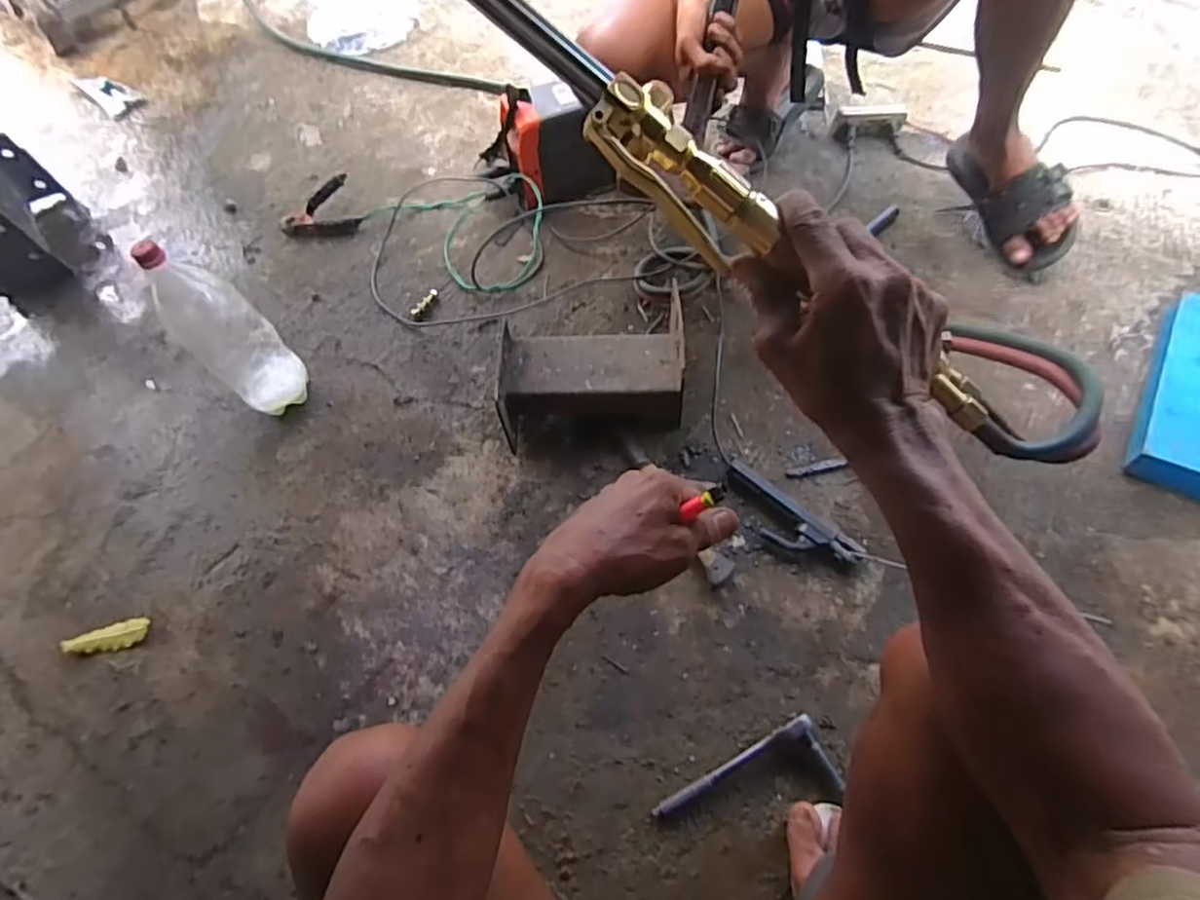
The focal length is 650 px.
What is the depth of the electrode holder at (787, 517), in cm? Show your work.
Endpoints: (726, 472), (856, 564)
Physical size ~ 19.9 cm
Size in pixels = sqrt((856 - 726)**2 + (564 - 472)**2) = 159 px
Distance from the camera = focal length * physical size / size in pixels = 650 * 19.9 / 159 = 81.4 cm
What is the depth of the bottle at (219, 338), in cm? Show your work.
Endpoints: (130, 250), (305, 402)
Physical size ~ 30.6 cm
Size in pixels = sqrt((305 - 130)**2 + (402 - 250)**2) = 232 px
Distance from the camera = focal length * physical size / size in pixels = 650 * 30.6 / 232 = 85.7 cm
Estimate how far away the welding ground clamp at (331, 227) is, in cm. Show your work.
Endpoints: (281, 219), (363, 219)
Physical size ~ 13.9 cm
Size in pixels = 363 - 281 = 82 px
Distance from the camera = focal length * physical size / size in pixels = 650 * 13.9 / 82 = 110.2 cm
